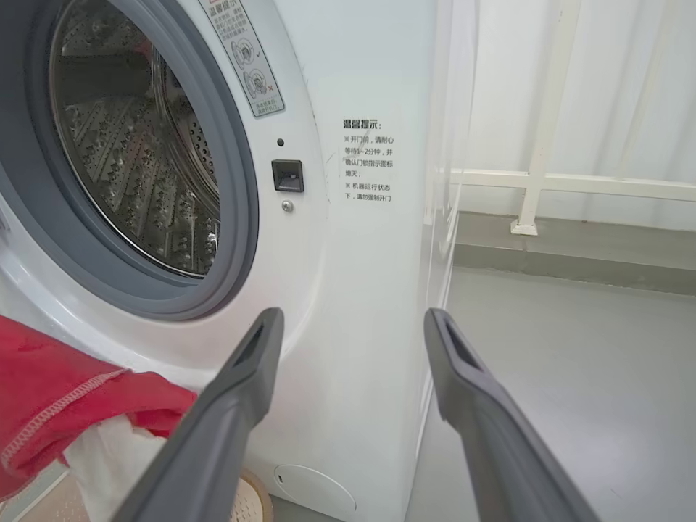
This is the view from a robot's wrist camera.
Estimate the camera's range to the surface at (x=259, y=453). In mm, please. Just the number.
396
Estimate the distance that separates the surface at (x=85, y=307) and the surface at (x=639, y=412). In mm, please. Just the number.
832
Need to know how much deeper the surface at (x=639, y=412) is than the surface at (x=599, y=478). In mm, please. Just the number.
91
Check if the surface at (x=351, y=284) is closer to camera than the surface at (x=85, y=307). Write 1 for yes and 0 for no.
1
